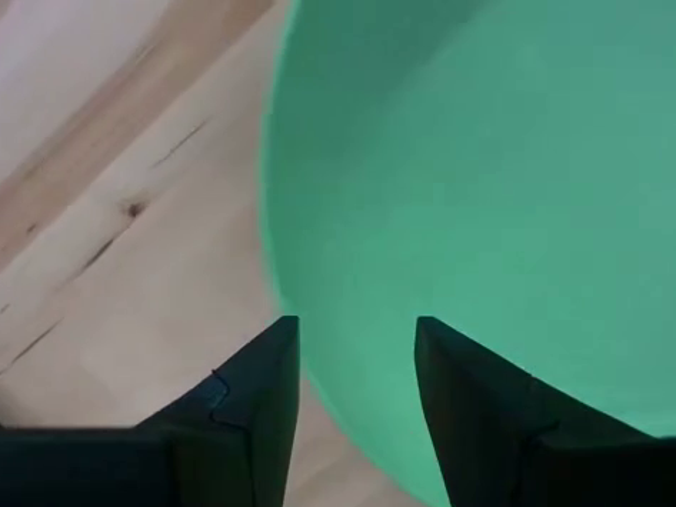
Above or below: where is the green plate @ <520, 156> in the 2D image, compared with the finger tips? above
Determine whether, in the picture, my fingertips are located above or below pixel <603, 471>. above
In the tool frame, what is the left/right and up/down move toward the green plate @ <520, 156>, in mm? right 55 and up 36
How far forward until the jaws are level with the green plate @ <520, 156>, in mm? 59
